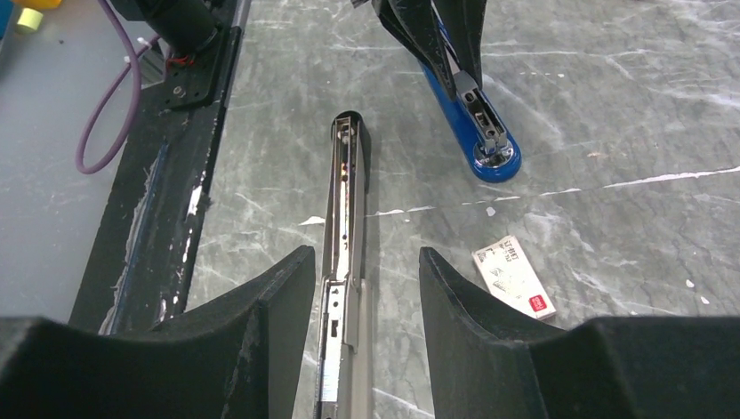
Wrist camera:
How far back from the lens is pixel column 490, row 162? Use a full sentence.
The distance from the camera to pixel column 490, row 162 is 27.8 centimetres.
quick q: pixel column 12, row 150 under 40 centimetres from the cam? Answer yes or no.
no
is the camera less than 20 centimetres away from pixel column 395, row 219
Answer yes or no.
no
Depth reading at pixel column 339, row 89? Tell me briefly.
The camera depth at pixel column 339, row 89 is 37.3 centimetres.
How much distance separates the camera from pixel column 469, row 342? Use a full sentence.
The camera sees pixel column 469, row 342 at a depth of 6.4 centimetres.
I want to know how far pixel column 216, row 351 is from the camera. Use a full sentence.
The range from the camera to pixel column 216, row 351 is 6.2 centimetres.
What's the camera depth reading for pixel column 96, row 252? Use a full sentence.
From the viewpoint of this photo, pixel column 96, row 252 is 38.2 centimetres away.
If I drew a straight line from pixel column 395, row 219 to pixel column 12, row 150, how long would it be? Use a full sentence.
Pixel column 12, row 150 lies at a distance from pixel column 395, row 219 of about 54.8 centimetres.
